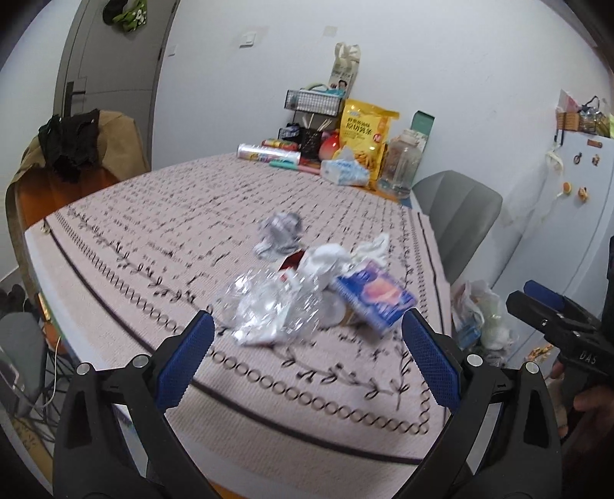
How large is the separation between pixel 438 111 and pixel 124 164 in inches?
50.15

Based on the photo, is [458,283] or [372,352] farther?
[458,283]

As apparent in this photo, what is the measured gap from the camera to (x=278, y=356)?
183 millimetres

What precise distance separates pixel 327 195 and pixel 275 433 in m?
0.506

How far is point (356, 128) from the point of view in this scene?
2.510ft

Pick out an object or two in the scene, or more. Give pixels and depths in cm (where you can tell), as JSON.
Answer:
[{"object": "grey crumpled wad", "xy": [279, 230], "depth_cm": 27.9}, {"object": "patterned tablecloth", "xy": [153, 214], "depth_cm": 32.0}, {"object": "jar", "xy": [401, 164], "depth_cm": 67.8}, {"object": "tissue pack", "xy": [345, 172], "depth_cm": 64.8}, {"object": "fridge", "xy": [576, 214]}]

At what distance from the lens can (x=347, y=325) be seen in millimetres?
229

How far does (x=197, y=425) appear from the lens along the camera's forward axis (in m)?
0.113

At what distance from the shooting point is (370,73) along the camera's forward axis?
2.872ft

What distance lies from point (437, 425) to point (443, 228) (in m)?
0.929

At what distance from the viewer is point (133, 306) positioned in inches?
7.00

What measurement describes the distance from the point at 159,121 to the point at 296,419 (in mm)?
2020

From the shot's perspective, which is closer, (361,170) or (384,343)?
(384,343)

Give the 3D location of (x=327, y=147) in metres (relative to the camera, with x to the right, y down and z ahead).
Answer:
(0.079, -0.375, 0.845)

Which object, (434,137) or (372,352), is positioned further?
(434,137)

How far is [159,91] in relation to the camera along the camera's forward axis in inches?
49.80

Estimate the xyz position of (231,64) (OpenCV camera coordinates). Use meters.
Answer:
(-0.453, -1.089, 1.052)

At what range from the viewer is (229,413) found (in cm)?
12.9
